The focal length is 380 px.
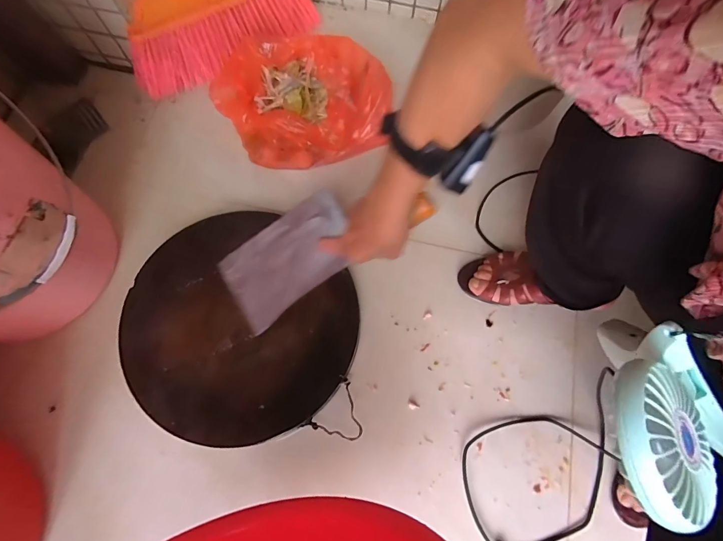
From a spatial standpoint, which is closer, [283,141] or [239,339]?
[239,339]

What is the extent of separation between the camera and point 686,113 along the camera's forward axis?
15.6 centimetres

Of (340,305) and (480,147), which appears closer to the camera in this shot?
(480,147)

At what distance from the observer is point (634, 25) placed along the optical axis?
14.5 centimetres

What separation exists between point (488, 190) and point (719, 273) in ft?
1.627

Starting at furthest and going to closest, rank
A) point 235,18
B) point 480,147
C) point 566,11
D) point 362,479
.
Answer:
point 235,18
point 362,479
point 480,147
point 566,11

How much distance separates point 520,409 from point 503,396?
30 millimetres

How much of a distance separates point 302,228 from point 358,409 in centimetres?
26.8

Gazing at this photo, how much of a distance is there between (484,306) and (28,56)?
0.911 metres

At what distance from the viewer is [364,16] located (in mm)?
794

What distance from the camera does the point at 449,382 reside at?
56.5 cm

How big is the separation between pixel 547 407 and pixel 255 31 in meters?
0.815

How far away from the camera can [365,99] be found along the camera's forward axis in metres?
0.603

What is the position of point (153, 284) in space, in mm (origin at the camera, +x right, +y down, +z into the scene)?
(-310, 20, 571)

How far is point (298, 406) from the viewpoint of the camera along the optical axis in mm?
523

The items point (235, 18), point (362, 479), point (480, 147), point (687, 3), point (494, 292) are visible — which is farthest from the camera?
point (235, 18)

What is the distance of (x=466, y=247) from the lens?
2.065 feet

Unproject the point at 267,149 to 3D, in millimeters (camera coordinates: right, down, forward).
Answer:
(-159, -207, 643)

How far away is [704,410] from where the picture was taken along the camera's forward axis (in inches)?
8.87

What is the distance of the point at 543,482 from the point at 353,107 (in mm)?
619

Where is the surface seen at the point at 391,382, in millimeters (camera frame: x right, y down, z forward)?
(45, 165, 561)

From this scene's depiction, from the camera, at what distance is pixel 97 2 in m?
0.597

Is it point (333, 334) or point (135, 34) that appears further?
point (135, 34)
